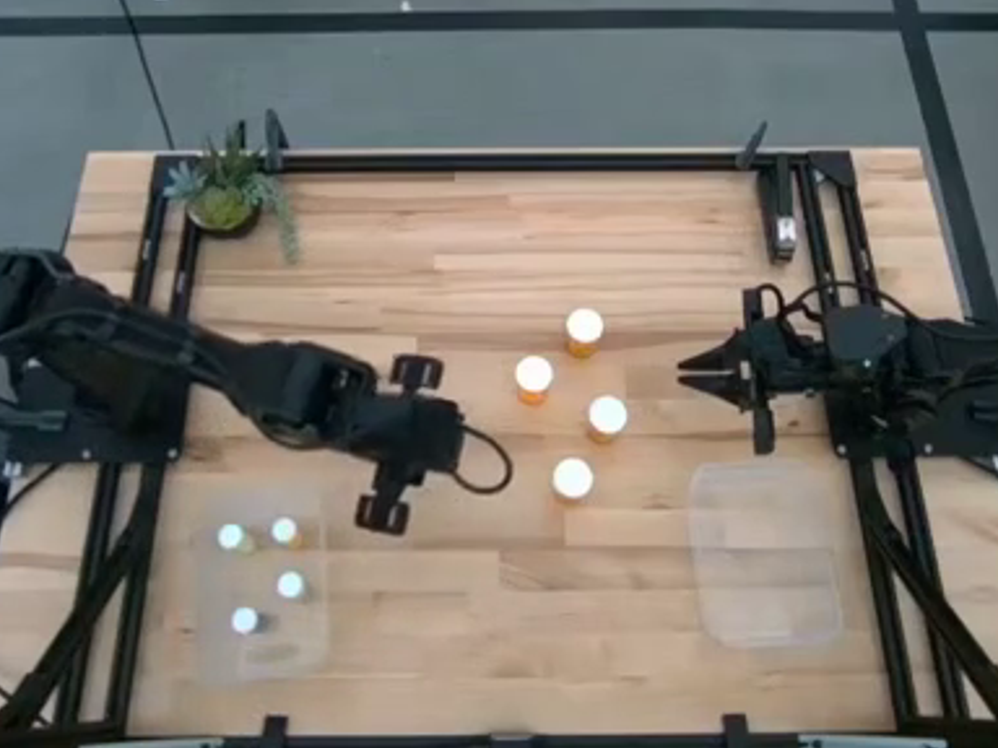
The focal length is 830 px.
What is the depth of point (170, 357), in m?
0.66
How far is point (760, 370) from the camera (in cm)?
91.4
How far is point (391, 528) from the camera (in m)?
0.80
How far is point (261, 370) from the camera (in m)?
0.69
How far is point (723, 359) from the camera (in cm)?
93.7
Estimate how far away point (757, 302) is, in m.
0.93
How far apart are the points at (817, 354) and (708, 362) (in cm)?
11.8
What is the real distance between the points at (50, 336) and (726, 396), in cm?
67.4
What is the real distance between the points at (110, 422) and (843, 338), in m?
0.78
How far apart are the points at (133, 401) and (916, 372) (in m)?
0.83
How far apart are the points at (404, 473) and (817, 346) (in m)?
0.46
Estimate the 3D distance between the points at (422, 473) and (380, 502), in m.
0.05
